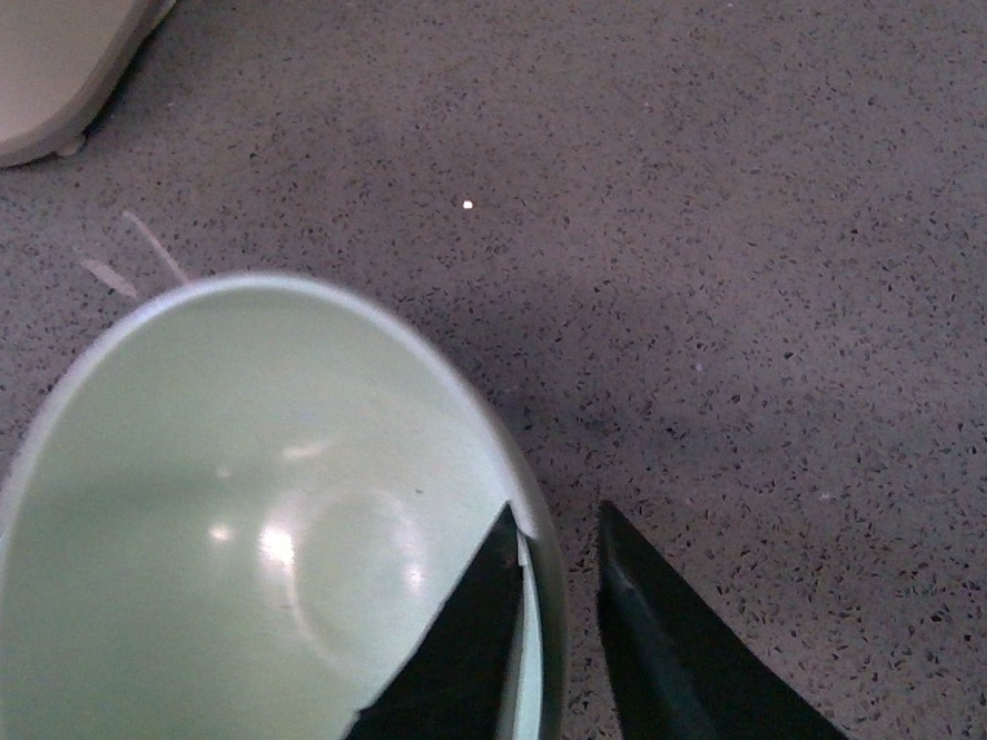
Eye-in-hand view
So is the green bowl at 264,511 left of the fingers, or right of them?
left
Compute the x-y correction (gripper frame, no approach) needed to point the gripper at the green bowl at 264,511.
74 mm left / 51 mm down
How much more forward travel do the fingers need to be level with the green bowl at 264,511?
56 mm
